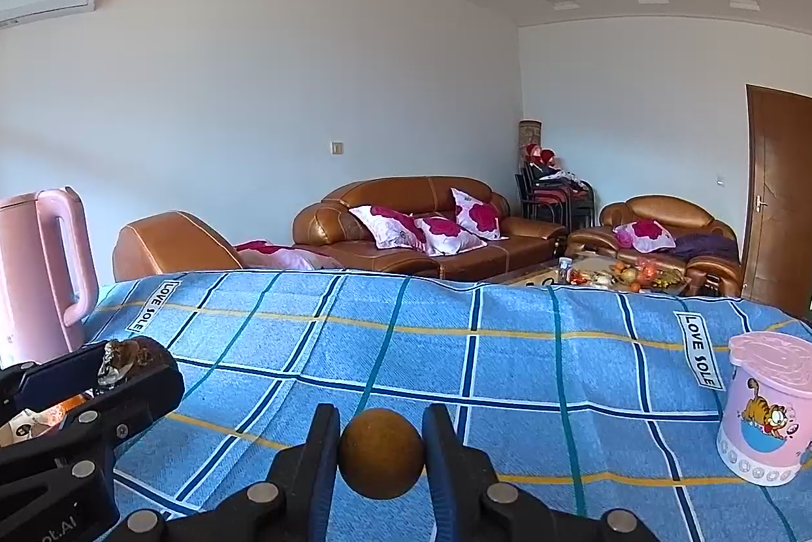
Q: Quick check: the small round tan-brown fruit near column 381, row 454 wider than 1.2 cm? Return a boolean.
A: True
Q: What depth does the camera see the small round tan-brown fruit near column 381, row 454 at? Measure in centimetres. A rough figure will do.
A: Approximately 11 cm
